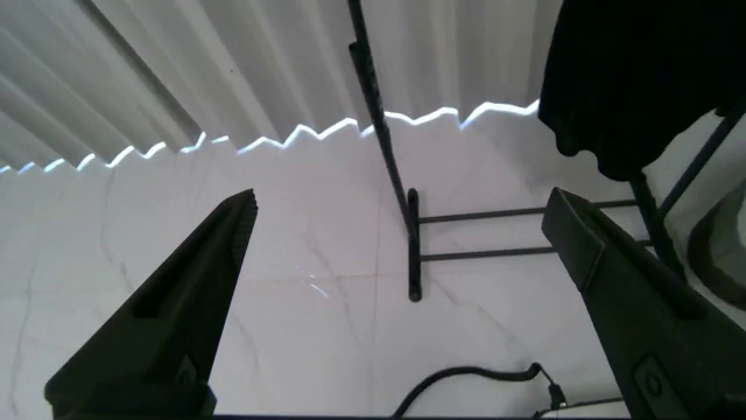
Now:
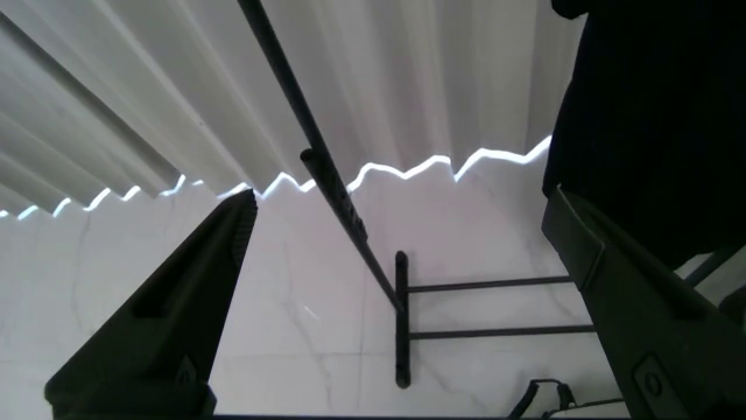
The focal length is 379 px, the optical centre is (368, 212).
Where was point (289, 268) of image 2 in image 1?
[308, 207]
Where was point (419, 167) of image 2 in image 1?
[428, 116]
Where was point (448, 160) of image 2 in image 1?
[455, 111]
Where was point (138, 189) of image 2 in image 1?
[161, 145]
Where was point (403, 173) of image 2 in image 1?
[414, 120]
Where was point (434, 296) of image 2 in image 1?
[442, 225]
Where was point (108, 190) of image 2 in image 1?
[132, 148]
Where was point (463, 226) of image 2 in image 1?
[468, 168]
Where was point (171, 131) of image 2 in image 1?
[201, 77]
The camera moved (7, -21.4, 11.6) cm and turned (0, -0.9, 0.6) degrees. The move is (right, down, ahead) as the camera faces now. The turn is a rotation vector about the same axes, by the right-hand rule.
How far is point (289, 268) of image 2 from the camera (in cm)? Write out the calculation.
Same point in image 1: (308, 207)
Lens distortion: small
Corrected for the turn = (308, 207) rotated by (0, 0.9, -0.6) degrees = (314, 208)
Shift in y = 208 - 268 = -60 px
Pixels from centre = 208 - 212 = -4 px
Depth = (focal length * move down - pixels from centre * move ahead) / shift = (379 * (-21.4) - (-4) * 11.6) / (-60) = (-8110.6 - (-46.4)) / (-60) = -8064.2 / (-60) = 134.4 cm
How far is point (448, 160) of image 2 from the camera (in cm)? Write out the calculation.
Same point in image 1: (455, 111)
Lens distortion: small
Corrected for the turn = (455, 111) rotated by (0, 0.9, -0.6) degrees = (460, 110)
Shift in y = 110 - 160 = -50 px
Pixels from centre = 110 - 212 = -102 px
Depth = (focal length * move down - pixels from centre * move ahead) / shift = (379 * (-21.4) - (-102) * 11.6) / (-50) = (-8110.6 - (-1183.2)) / (-50) = -6927.4 / (-50) = 138.5 cm
